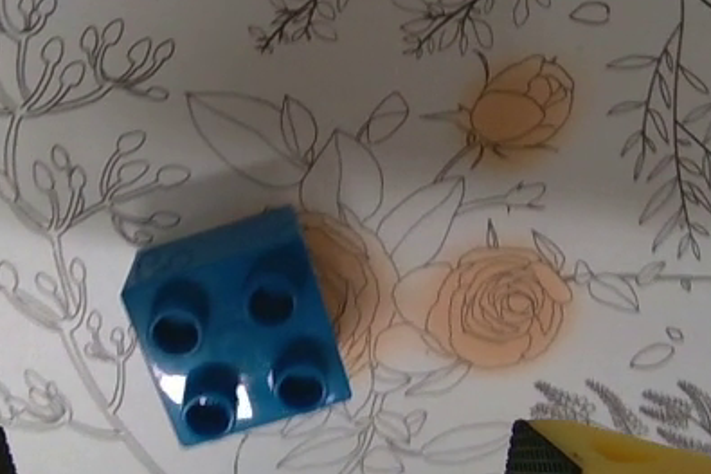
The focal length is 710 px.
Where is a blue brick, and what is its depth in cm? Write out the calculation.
Pixel: (222, 301)
Edge pixels: (203, 232), (262, 423)
Size in pixels = sqrt((262 - 203)^2 + (423 - 232)^2) = 200 px
Physical size ≈ 3.5 cm
Depth = focal length * physical size / size in pixels = 710 * 3.5 / 200 = 12.4 cm
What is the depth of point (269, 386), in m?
0.12
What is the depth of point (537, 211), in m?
0.13
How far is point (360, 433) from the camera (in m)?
0.14
